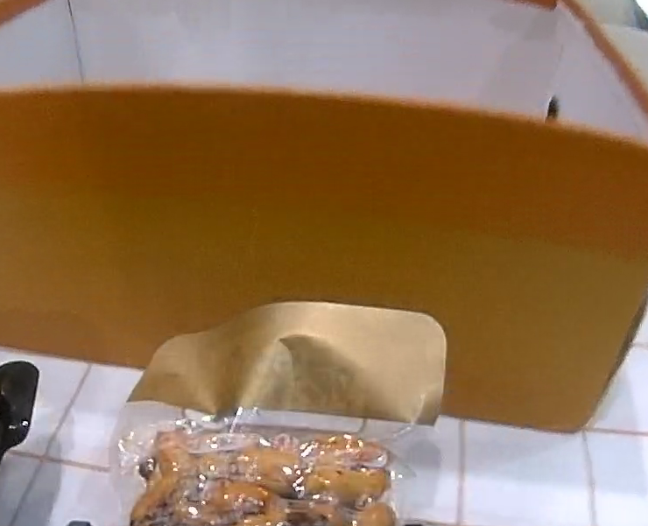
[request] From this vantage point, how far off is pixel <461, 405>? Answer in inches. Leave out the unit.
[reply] 9
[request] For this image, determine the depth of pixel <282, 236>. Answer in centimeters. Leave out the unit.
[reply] 20
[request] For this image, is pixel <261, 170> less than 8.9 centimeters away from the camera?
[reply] No.
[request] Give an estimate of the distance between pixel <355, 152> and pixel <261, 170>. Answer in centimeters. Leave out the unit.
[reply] 3
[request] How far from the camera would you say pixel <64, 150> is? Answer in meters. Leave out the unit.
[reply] 0.19
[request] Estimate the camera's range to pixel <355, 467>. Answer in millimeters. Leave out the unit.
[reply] 136
